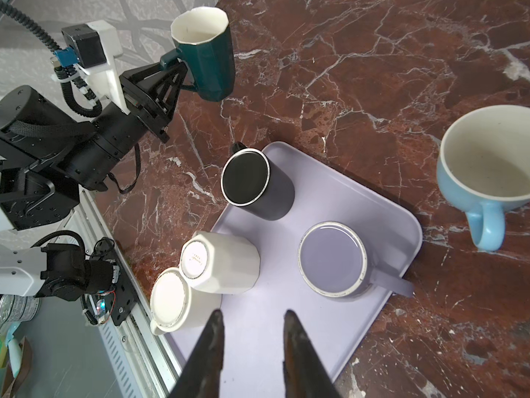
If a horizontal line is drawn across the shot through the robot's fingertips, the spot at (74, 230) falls above it.
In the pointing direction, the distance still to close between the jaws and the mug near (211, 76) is 0.338 m.
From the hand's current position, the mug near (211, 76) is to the left.
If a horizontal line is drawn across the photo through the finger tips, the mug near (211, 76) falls above it.
